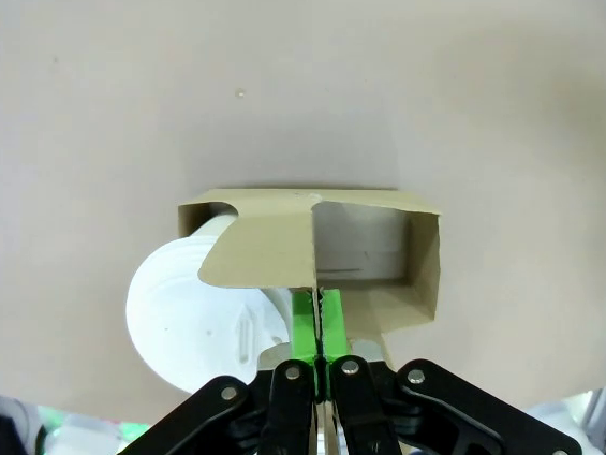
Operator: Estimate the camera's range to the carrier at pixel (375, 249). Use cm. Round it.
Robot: Roughly 37 centimeters from the viewpoint.
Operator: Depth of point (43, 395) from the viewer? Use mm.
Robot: The depth is 400 millimeters.
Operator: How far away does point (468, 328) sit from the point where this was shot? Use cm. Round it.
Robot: Close to 39 centimeters.
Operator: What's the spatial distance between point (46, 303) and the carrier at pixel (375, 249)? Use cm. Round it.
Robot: They're about 37 centimeters apart.
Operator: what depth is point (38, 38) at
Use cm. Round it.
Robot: Maybe 33 centimeters.
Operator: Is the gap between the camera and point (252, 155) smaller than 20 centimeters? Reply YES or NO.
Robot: NO.
